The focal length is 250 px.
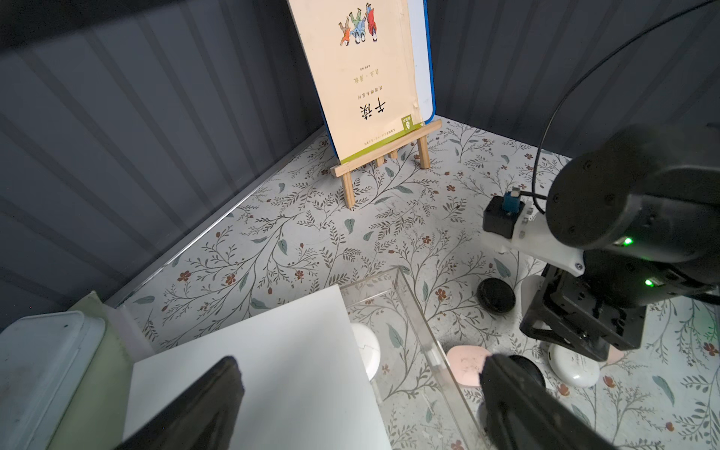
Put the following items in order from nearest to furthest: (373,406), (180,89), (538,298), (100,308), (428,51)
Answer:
(373,406) → (538,298) → (100,308) → (180,89) → (428,51)

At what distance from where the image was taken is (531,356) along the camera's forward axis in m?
0.313

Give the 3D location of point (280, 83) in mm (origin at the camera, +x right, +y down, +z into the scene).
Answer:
(-157, -260, 500)

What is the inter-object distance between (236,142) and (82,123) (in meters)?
0.201

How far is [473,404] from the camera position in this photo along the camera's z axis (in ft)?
0.945

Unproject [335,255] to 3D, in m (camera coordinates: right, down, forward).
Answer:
(-0.039, 0.047, 0.407)

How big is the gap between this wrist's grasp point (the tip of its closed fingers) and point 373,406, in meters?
0.099

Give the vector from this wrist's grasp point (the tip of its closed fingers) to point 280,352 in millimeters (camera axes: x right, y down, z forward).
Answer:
(-60, 40, 96)

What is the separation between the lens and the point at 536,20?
463mm

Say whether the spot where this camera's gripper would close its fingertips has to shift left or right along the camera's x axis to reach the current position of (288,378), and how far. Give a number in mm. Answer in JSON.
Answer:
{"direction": "left", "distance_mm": 51}

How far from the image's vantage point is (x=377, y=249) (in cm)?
41.1

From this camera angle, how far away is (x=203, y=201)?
46.9cm

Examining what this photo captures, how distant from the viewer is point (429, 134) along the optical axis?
1.904 feet

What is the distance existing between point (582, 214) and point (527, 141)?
0.558 m

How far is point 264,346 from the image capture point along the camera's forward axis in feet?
0.637

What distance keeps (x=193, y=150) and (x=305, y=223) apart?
0.699 feet

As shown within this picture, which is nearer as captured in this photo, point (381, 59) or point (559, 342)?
point (559, 342)

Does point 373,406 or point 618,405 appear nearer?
point 373,406

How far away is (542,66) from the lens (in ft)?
1.636

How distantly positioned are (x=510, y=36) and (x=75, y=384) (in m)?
0.781

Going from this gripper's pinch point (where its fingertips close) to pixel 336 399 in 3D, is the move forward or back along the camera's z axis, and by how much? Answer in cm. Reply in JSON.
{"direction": "forward", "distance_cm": 7.7}

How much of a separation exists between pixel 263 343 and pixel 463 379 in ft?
0.723

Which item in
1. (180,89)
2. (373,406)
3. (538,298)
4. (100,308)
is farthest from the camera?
(180,89)

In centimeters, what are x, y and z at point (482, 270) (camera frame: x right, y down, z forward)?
(18.4, 6.6, 38.1)

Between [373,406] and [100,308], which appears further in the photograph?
[100,308]

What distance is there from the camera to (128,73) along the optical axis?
31.5 centimetres

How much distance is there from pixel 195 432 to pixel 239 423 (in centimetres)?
12.4
